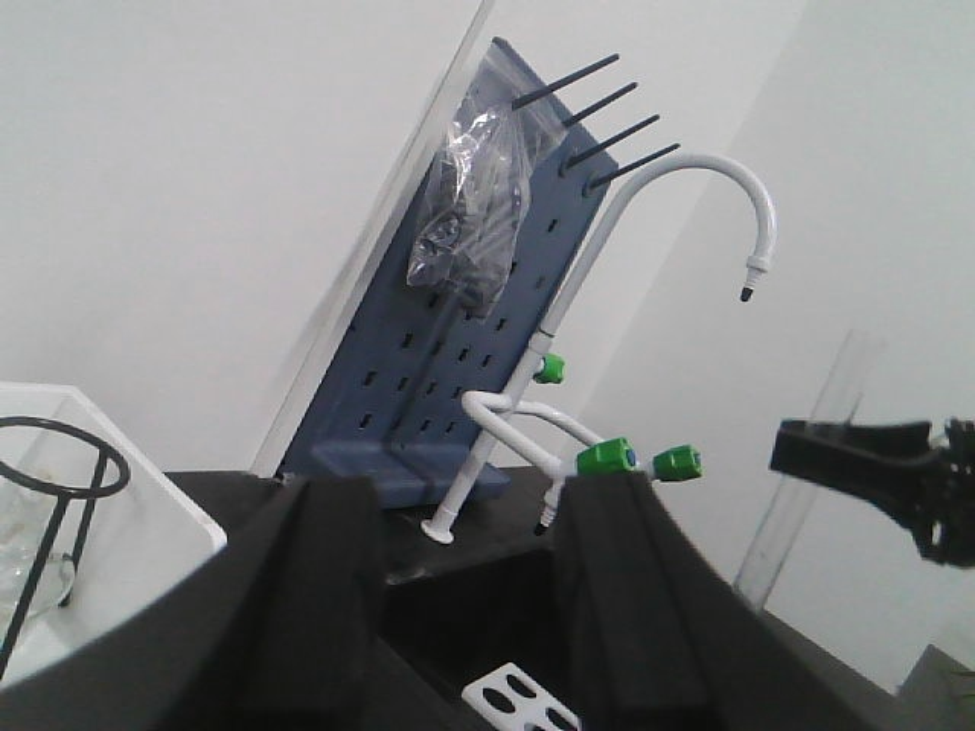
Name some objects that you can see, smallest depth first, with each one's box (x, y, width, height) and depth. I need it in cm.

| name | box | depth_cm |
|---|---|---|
| white plastic tray | [0, 382, 225, 305] | 46.7 |
| white plastic tray | [462, 662, 120, 69] | 48.3 |
| white lab faucet | [422, 152, 355, 392] | 78.6 |
| clear plastic bag | [407, 46, 158, 271] | 79.1 |
| black sink | [381, 548, 190, 160] | 89.3 |
| blue drying rack | [279, 123, 338, 384] | 93.6 |

